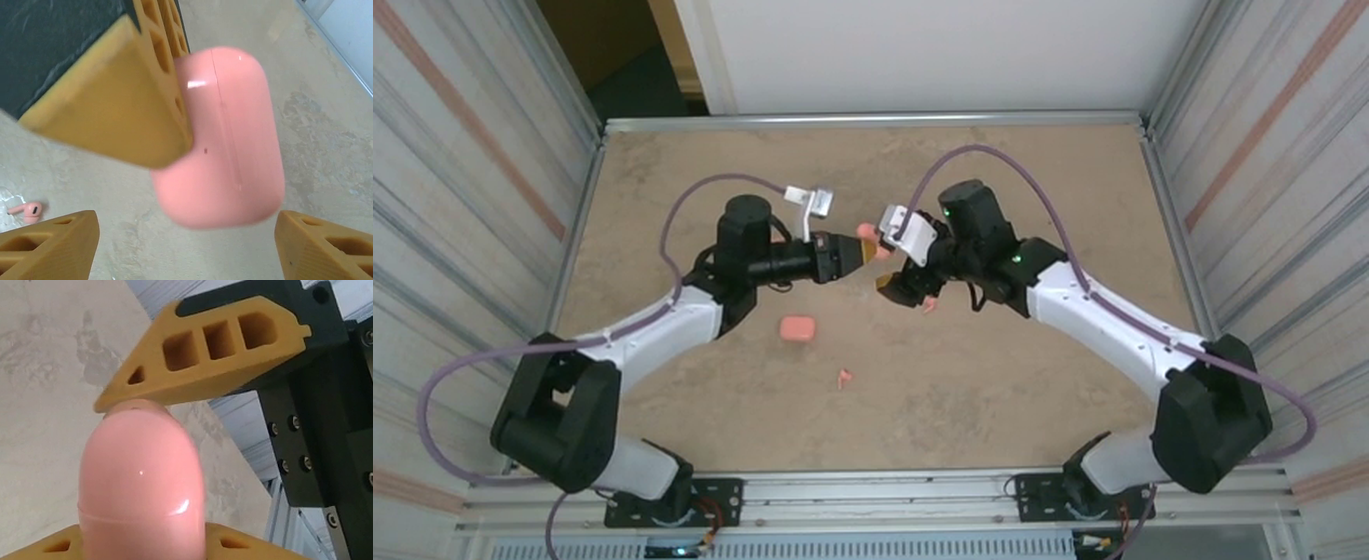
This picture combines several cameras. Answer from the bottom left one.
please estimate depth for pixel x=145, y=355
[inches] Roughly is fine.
5 inches
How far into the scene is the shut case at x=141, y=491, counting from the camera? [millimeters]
62 millimeters
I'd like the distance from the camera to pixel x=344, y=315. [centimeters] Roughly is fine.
65 centimeters
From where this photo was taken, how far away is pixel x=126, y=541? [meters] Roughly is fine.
0.06 meters
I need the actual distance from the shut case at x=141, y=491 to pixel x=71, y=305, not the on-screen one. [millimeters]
474 millimeters
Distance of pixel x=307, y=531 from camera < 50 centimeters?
No
